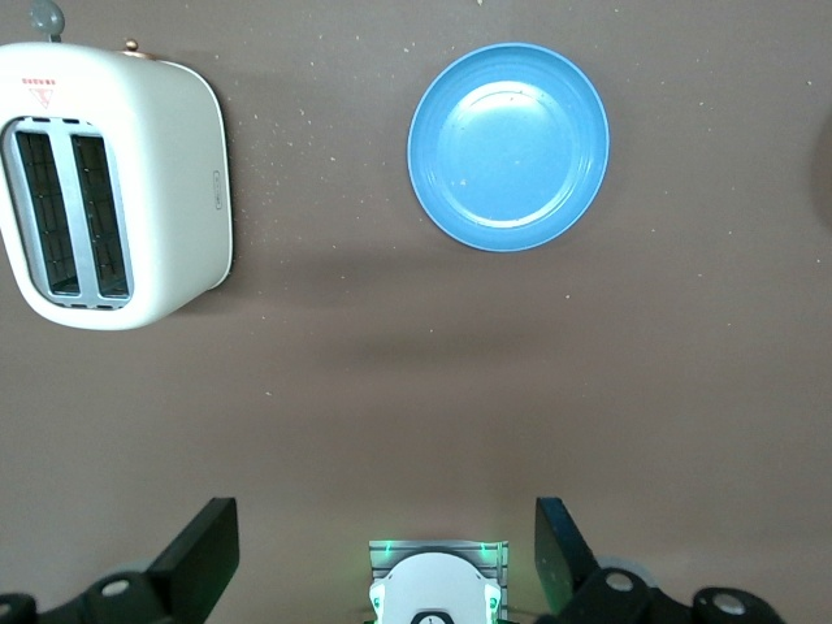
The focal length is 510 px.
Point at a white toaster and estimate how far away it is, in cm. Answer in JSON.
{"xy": [117, 195], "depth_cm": 38.7}
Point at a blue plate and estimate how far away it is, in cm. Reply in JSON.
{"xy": [510, 139], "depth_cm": 51.0}
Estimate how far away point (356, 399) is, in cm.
62.8
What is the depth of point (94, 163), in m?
0.405
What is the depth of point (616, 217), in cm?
54.2
